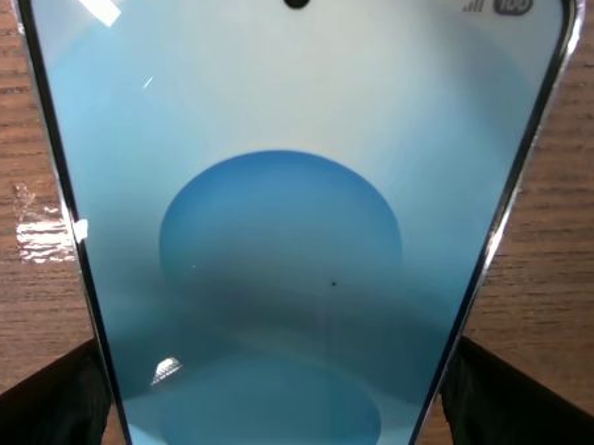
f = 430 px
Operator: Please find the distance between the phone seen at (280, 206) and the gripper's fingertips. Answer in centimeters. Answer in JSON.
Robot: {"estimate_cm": 4.2}
